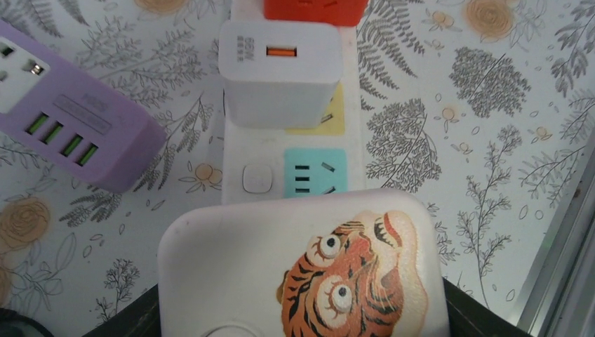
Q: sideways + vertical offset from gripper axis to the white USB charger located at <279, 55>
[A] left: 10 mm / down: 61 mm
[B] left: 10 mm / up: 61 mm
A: B
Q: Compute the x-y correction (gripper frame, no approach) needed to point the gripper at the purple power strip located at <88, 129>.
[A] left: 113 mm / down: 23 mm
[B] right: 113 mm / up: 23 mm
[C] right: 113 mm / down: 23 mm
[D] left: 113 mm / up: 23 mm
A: D
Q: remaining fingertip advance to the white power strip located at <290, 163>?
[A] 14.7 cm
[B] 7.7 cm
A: B
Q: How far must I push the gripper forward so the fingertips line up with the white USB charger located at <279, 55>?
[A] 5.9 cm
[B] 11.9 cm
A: A
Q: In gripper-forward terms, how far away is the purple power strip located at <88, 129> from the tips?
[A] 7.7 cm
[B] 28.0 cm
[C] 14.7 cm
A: A
